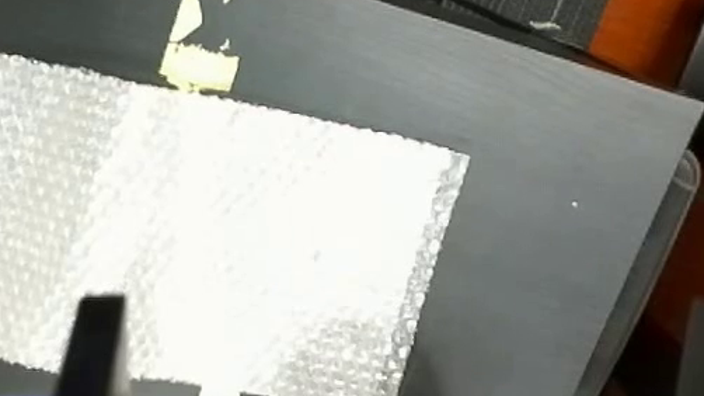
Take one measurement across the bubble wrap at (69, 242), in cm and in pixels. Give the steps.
Real size ≈ 22.0 cm
Edge pixels: (45, 368), (103, 76)
Apparent size = sqrt((103 - 45)^2 + (368 - 76)^2) = 298 px
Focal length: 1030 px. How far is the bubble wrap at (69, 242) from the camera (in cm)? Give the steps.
Distance from the camera = focal length * real size / apparent size = 1030 * 22.0 / 298 = 76.0 cm
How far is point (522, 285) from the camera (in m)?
0.774
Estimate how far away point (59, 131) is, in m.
0.706
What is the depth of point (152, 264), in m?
0.740
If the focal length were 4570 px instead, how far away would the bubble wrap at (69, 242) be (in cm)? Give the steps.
Distance from the camera = focal length * real size / apparent size = 4570 * 22.0 / 298 = 337.4 cm
